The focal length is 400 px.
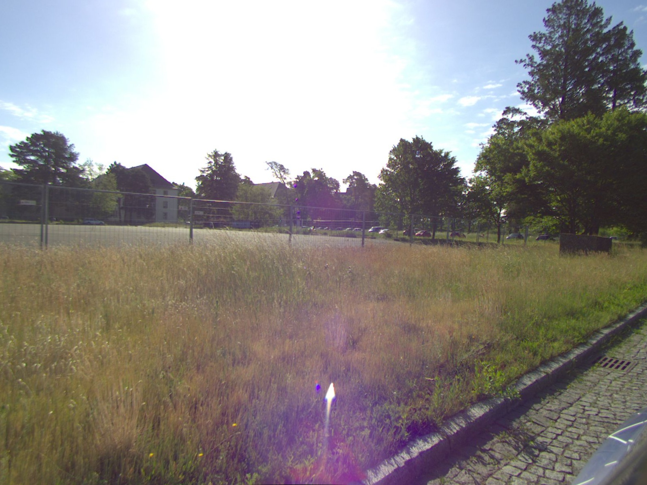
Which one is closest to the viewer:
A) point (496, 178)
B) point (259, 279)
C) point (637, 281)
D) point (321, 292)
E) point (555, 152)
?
point (259, 279)

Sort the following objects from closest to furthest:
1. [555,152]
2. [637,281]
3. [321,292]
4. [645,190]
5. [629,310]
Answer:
[321,292] < [629,310] < [637,281] < [645,190] < [555,152]

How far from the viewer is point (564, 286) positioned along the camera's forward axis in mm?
8493

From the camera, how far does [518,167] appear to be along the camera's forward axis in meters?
38.8

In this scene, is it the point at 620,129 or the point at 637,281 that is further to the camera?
the point at 620,129

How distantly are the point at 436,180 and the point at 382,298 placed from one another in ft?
131

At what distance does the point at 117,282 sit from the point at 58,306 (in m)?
1.27

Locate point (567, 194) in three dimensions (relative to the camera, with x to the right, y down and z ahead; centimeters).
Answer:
(2028, -385, 3468)

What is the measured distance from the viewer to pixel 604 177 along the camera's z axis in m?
37.2

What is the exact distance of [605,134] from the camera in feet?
104

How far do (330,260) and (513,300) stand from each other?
10.9 feet

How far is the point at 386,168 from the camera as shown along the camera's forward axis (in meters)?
47.0

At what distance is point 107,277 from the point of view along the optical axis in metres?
5.48

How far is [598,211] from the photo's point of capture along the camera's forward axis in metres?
31.5

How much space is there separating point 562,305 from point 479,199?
3354 cm

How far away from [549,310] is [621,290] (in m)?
4.45

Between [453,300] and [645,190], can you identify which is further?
[645,190]

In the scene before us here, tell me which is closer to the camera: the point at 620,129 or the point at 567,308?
the point at 567,308

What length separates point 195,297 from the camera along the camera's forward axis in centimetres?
556

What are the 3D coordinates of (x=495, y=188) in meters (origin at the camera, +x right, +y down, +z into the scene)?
(15.81, -4.83, 37.98)

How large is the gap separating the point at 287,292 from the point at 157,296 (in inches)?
66.8

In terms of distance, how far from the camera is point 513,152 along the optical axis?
125ft

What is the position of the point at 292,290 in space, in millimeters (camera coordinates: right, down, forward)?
(-436, 638, 5537)
